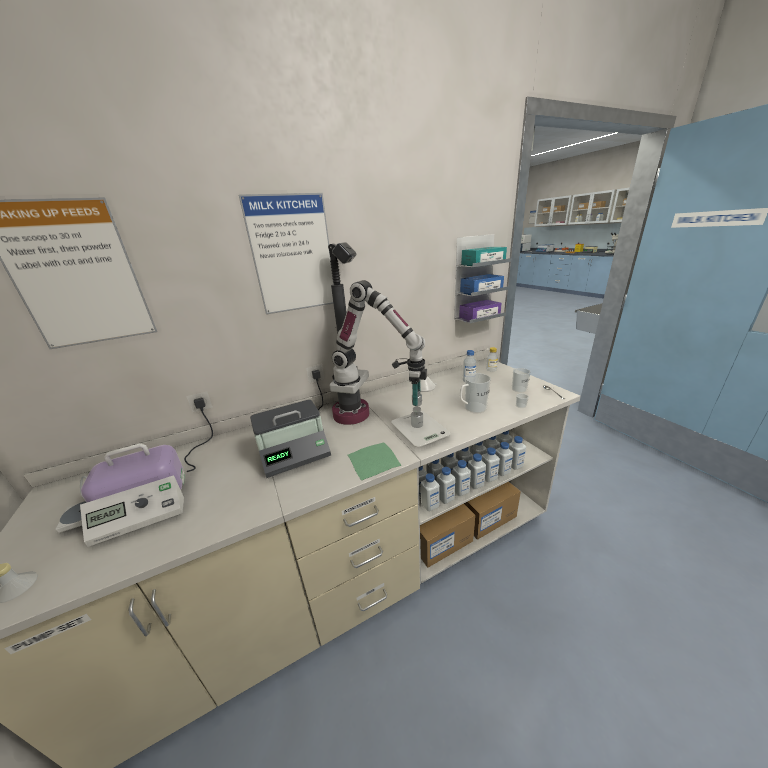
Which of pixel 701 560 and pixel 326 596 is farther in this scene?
pixel 701 560

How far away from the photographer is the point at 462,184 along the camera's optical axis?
1505mm

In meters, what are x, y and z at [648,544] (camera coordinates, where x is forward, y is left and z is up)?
(1.761, -1.473, -0.894)

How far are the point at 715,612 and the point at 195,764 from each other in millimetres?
2233

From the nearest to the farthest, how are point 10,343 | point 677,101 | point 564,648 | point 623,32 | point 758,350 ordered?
point 10,343 < point 564,648 < point 623,32 < point 758,350 < point 677,101

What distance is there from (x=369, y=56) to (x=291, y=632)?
85.80 inches

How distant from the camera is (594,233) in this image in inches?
285.79

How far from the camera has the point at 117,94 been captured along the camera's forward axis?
3.019 ft

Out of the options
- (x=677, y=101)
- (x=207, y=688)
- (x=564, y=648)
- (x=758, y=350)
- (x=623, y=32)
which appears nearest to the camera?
(x=207, y=688)

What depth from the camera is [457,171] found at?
1.470 m

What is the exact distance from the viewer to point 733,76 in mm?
1861

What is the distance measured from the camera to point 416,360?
3.893ft

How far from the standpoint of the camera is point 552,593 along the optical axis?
1565mm

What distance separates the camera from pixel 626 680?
4.120ft

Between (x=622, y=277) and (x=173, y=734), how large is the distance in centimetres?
357.8

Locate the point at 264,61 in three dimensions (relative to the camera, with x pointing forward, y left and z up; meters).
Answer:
(1.036, 0.391, 1.056)

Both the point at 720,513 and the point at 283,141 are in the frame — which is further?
the point at 720,513

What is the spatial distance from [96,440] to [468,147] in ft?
6.541

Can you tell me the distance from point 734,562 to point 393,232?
2410 millimetres

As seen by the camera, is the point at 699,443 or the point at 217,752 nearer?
the point at 217,752

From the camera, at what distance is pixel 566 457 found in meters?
2.442

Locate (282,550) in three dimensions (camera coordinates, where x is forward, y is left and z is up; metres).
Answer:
(1.049, 0.337, -0.552)

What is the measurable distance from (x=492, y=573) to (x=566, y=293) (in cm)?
779.6
